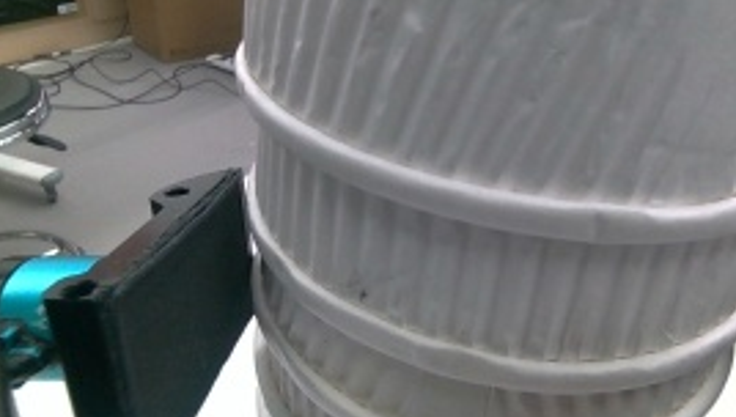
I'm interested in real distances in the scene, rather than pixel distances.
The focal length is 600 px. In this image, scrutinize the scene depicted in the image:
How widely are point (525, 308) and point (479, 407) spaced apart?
0.013 m

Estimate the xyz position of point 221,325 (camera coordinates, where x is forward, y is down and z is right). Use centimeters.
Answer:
(8.7, 1.6, -2.0)

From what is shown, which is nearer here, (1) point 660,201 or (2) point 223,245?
(1) point 660,201

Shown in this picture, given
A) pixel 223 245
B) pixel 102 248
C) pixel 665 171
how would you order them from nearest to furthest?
pixel 665 171 < pixel 223 245 < pixel 102 248

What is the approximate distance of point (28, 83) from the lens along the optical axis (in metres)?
1.065

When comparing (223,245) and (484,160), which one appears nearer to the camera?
(484,160)

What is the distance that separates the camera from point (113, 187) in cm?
172.9

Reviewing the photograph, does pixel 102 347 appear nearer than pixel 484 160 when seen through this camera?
No

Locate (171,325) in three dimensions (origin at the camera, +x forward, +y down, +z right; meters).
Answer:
(0.076, 0.014, -0.023)

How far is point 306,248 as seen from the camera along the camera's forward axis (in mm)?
59

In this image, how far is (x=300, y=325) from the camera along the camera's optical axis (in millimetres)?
65

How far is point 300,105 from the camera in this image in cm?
5.2

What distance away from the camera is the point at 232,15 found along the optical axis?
8.522 ft

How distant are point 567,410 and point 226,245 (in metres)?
0.053

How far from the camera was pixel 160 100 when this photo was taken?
2.247m

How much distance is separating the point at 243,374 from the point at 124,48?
8.508ft

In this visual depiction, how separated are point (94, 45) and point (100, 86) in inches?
18.29

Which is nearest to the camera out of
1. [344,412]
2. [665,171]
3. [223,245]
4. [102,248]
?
[665,171]

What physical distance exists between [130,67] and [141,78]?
0.418ft

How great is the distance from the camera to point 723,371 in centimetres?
6.5

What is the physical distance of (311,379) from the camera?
66mm

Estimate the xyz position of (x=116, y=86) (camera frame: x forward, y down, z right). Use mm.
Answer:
(2323, -454, -919)
